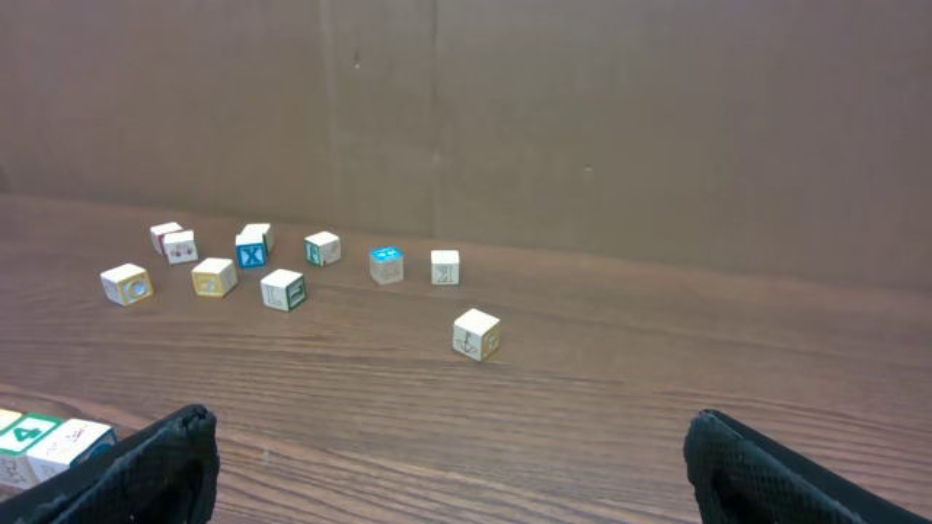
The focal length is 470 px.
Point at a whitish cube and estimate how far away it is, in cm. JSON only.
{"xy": [127, 286], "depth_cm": 47.0}
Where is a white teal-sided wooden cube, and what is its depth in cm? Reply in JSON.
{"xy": [79, 438], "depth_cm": 28.7}
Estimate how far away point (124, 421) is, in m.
0.337
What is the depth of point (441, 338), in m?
0.438
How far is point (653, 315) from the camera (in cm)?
48.6
